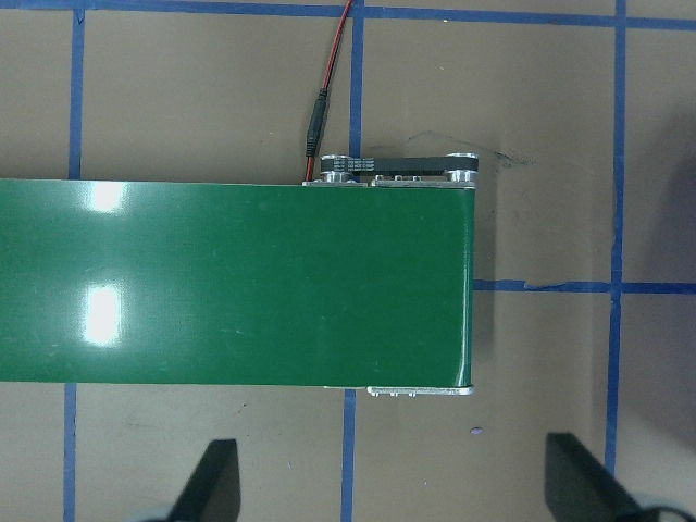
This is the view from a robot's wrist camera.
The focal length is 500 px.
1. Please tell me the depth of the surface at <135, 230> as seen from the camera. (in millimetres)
372 millimetres
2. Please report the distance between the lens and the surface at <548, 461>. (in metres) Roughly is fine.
0.14 metres
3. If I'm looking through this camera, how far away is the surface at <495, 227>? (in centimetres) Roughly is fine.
45 centimetres
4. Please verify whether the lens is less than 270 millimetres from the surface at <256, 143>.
no
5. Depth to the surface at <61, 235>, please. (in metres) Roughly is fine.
0.37 metres
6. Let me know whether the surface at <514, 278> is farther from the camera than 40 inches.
no
